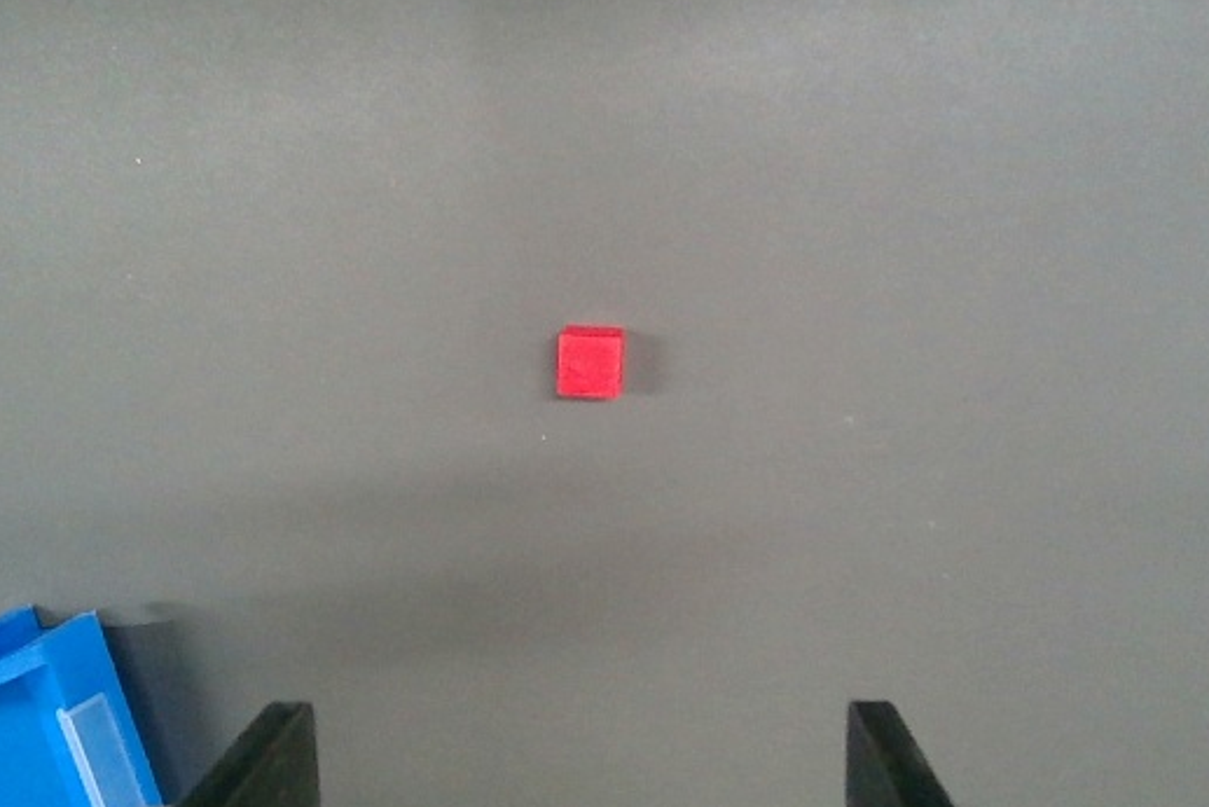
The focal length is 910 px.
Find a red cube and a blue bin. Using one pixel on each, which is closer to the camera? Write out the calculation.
Red cube: pixel (588, 354), depth ≈ 53.6 cm
Blue bin: pixel (5, 749), depth ≈ 62.1 cm
Depths: 53.6 < 62.1
Closer to the camera: red cube
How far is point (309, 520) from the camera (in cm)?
58.7
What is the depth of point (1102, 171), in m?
0.52
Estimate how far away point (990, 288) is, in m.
0.54
